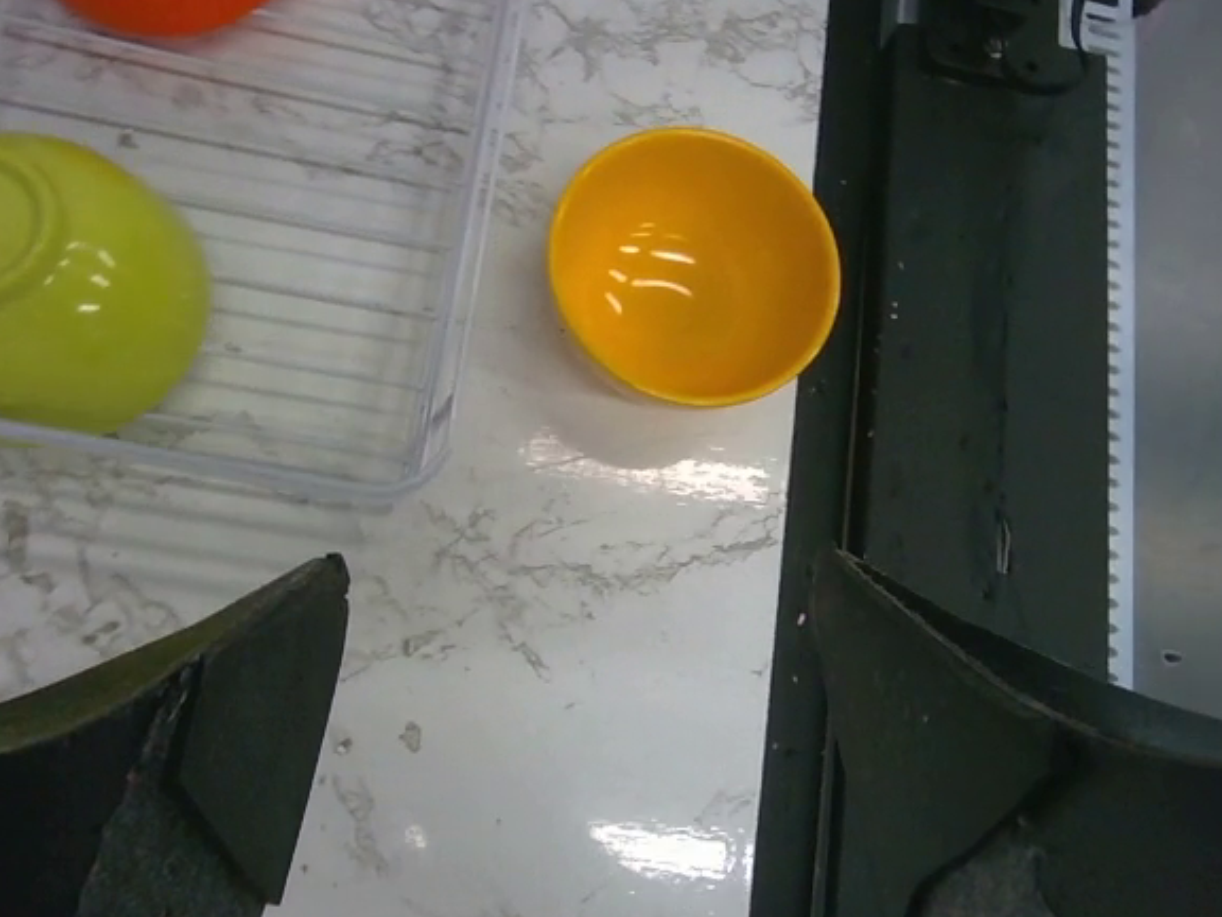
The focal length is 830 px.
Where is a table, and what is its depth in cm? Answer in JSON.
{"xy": [533, 656], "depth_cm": 32.8}
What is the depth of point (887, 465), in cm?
36.3
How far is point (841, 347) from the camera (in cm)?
37.8
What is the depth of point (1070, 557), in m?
0.362
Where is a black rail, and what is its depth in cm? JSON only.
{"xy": [959, 381], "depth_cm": 37.4}
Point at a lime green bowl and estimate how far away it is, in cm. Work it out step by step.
Pixel: (35, 274)
Edge pixels: (53, 139), (53, 425)
Apparent size = 425 - 139 = 286 px
Physical size ~ 9.3 cm
Distance = focal length * physical size / apparent size = 830 * 9.3 / 286 = 27.0 cm
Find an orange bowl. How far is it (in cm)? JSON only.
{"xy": [692, 264], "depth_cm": 35.0}
